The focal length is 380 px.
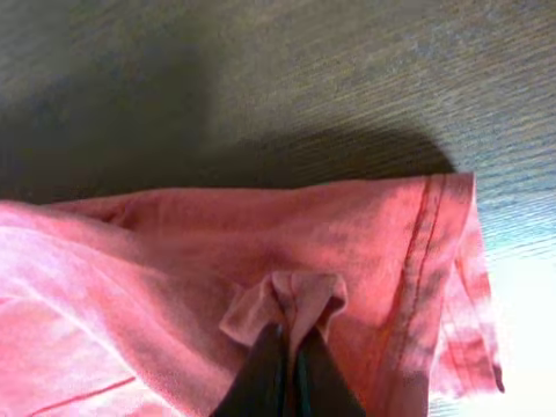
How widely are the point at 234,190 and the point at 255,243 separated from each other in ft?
0.111

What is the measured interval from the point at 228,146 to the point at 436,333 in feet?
0.496

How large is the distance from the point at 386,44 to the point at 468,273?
0.125 meters

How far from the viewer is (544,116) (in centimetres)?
17.9

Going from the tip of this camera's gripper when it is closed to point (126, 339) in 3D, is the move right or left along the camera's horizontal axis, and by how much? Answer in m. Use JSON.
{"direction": "left", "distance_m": 0.087}

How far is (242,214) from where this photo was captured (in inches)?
8.19

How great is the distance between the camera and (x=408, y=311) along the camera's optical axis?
19.2 cm

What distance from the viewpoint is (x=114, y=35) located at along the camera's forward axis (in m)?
0.220

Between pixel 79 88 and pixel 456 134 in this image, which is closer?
pixel 456 134

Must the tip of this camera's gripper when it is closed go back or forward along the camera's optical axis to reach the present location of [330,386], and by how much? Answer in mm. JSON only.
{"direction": "back", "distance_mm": 32}

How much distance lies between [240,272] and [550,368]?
0.179 meters

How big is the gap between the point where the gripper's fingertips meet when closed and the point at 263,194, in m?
0.123

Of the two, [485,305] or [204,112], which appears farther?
[204,112]

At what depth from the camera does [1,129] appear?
0.250 metres

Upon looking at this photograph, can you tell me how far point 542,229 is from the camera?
189 millimetres

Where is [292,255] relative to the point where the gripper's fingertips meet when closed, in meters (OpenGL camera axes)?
(0.005, 0.010, -0.103)

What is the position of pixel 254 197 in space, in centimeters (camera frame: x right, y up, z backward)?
(-1.3, 0.6, -21.0)

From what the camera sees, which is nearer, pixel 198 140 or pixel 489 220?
pixel 489 220

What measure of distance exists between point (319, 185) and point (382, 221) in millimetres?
39

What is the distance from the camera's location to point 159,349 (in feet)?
0.690

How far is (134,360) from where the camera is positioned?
0.698 feet

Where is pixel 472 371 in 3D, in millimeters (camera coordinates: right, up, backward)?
(104, -87, -196)

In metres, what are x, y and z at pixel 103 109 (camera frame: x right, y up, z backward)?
(-0.106, 0.060, -0.231)

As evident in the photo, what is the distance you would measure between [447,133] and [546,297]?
0.103 metres

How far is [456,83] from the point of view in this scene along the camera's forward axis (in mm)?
185
